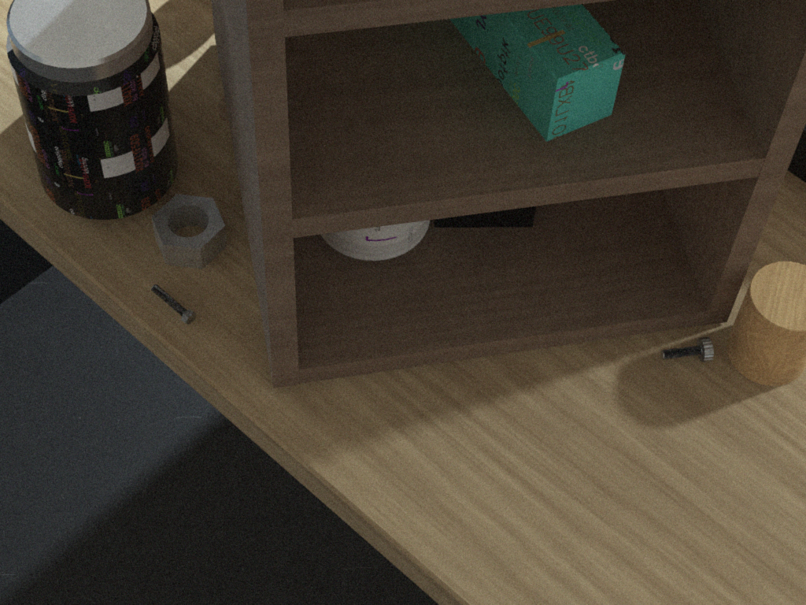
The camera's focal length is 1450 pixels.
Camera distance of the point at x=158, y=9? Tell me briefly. I'd say 98.7 cm.
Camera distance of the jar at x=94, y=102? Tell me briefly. I'd say 79.2 cm.
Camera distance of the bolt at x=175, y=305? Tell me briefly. I'd say 84.2 cm.
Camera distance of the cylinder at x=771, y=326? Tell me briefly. I'd say 79.0 cm.
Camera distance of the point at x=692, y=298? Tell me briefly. I'd say 84.4 cm.
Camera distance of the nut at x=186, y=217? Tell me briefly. I'd say 87.5 cm.
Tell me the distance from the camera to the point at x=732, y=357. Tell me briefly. I'd estimate 83.7 cm.
